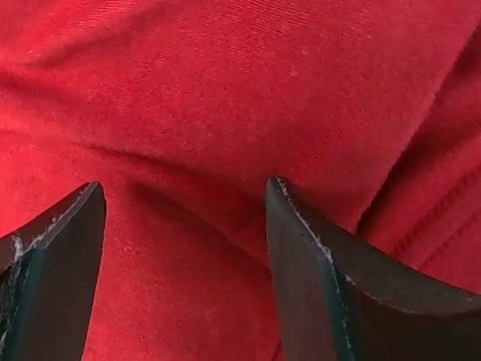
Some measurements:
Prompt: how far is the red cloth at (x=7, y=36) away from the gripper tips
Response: approximately 6.8 centimetres

